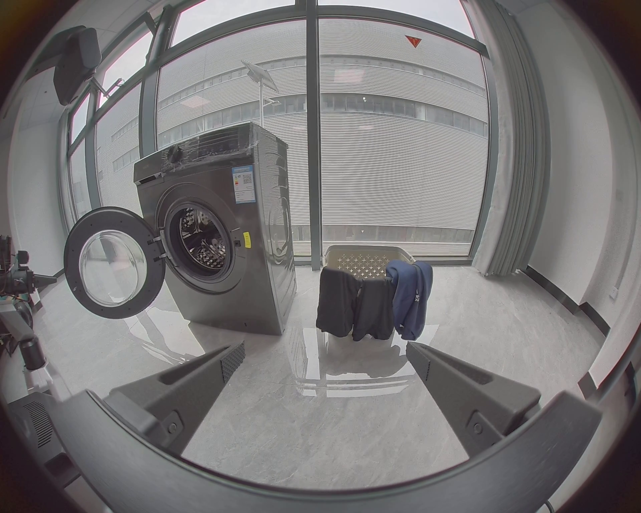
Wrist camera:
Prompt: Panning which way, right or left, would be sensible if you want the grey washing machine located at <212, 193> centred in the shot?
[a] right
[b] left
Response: b

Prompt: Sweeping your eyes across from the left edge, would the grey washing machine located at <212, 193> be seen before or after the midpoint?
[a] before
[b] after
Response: a

